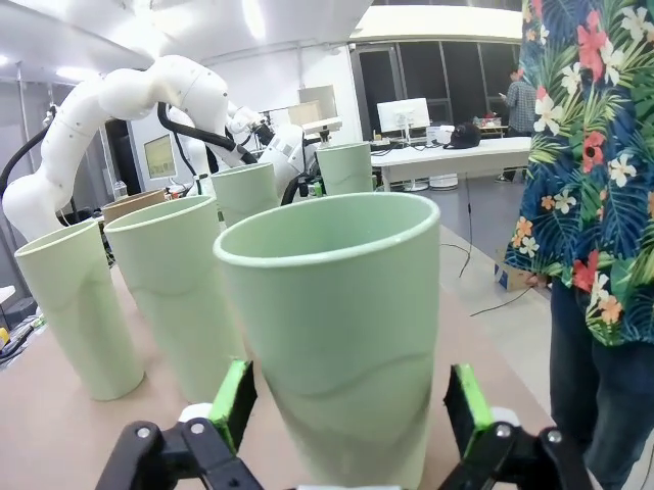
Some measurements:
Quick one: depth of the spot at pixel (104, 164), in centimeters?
449.0 cm, roughly.

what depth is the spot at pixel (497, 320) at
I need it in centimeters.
Approximately 181.1 cm.

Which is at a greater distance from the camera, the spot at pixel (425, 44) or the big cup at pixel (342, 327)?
The spot at pixel (425, 44) is further.

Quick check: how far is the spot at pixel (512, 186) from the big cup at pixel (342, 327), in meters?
They're about 5.227 m apart.

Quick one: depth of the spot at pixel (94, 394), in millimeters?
Looks like 284 mm.

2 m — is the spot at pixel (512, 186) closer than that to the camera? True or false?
false

